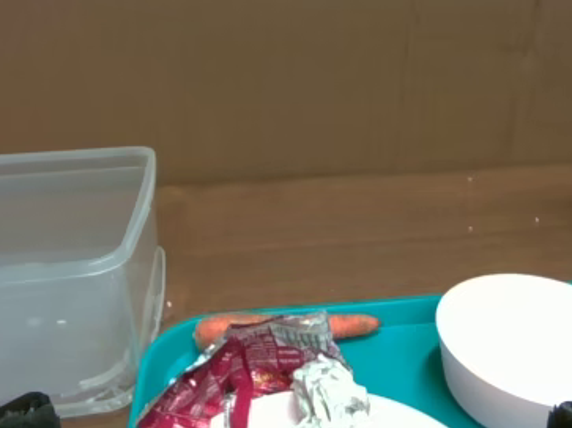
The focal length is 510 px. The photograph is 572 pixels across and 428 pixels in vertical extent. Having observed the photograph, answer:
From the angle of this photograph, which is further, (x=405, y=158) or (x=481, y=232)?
(x=405, y=158)

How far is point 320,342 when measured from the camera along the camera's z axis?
27.7 cm

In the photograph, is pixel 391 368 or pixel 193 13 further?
pixel 193 13

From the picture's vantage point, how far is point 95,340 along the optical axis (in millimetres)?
287

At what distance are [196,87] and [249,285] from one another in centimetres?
25.5

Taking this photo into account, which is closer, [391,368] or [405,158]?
[391,368]

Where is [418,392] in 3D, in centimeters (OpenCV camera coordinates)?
(8.2, 11.1, 30.9)

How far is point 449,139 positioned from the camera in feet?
2.023

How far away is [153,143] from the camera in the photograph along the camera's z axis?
594mm

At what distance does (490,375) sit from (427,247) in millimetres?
169

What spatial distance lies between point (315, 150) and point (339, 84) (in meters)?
0.081

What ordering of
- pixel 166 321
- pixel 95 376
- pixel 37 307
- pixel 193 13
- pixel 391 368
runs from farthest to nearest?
pixel 193 13 → pixel 166 321 → pixel 391 368 → pixel 95 376 → pixel 37 307

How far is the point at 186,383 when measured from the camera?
26.9 centimetres

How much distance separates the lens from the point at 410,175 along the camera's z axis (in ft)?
2.029

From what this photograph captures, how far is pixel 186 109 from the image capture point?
0.580m

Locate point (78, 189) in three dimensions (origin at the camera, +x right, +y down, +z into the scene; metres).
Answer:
(-0.166, -0.019, 0.416)

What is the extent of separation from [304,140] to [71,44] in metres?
0.266

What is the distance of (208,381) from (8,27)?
0.447m

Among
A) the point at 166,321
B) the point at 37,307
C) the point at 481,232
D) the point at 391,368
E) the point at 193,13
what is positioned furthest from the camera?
the point at 193,13

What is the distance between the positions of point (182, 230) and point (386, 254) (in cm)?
20.1

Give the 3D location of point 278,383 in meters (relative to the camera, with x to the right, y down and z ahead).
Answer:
(-0.004, 0.095, 0.283)

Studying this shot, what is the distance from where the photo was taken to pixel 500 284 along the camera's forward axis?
0.332m

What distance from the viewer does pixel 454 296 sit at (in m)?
0.322
